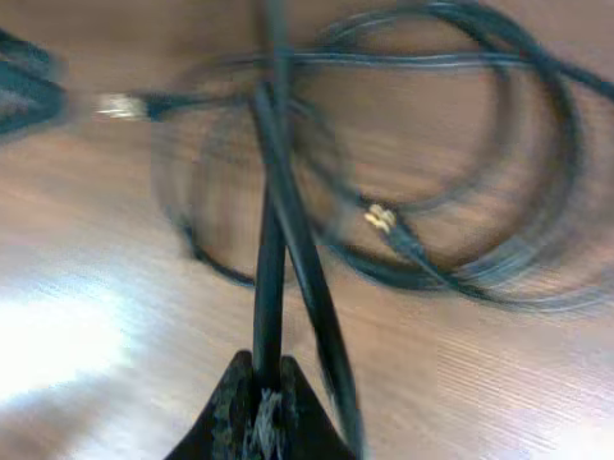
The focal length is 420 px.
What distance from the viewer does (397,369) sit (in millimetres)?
233

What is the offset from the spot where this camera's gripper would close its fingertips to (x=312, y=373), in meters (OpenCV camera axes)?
(0.012, 0.051, 0.153)

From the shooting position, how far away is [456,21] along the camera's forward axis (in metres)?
0.237

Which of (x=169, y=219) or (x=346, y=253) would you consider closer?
(x=346, y=253)

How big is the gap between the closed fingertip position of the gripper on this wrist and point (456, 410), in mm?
166

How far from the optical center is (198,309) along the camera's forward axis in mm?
272

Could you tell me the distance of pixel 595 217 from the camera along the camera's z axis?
21.2cm

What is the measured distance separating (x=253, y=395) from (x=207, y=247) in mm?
207

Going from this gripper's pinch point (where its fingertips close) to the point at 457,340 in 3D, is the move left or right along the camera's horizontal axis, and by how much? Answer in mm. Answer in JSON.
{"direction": "right", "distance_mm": 87}

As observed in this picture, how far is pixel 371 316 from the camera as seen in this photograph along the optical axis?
0.239 meters

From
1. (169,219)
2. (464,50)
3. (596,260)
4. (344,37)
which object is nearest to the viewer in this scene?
(596,260)

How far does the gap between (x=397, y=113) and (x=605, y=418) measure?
18.2 centimetres

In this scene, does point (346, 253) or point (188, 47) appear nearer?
point (346, 253)

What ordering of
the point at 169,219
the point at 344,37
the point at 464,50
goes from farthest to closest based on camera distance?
the point at 169,219 > the point at 344,37 > the point at 464,50

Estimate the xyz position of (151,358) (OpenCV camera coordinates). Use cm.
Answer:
(-10.8, 9.0, 28.1)

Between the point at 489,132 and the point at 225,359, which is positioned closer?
the point at 489,132

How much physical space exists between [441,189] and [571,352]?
100mm

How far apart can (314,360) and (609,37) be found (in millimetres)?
227

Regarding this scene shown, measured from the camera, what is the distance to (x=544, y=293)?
8.49 inches

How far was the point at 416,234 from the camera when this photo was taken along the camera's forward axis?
0.773ft

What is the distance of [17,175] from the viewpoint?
0.334 m

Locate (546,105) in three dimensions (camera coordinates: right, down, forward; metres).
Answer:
(0.122, -0.064, 0.221)

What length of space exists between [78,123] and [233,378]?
0.315 m

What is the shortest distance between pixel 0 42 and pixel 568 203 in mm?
318

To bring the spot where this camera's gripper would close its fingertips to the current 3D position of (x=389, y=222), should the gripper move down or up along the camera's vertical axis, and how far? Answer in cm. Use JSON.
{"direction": "up", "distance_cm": 3.8}

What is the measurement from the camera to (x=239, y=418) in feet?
0.214

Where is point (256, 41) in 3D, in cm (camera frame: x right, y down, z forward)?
(-3.4, -12.6, 27.5)
